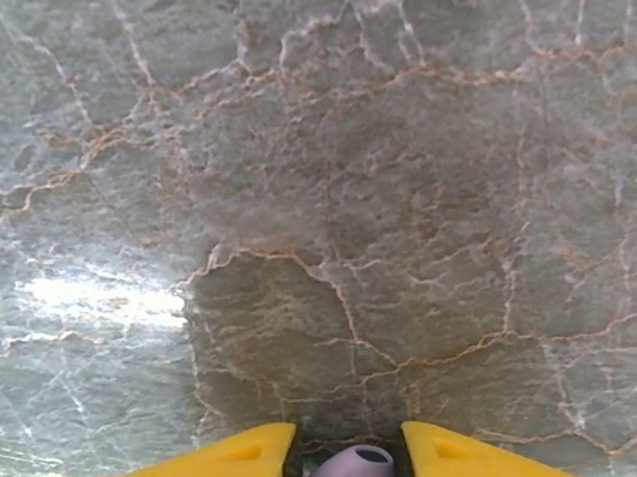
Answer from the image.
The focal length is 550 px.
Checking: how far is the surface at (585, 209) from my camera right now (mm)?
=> Around 75 mm.
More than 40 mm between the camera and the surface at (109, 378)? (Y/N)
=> Y.
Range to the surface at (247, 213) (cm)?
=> Around 7.8 cm.
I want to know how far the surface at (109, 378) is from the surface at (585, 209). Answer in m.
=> Around 0.077 m.
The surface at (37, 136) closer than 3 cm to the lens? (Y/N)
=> N.
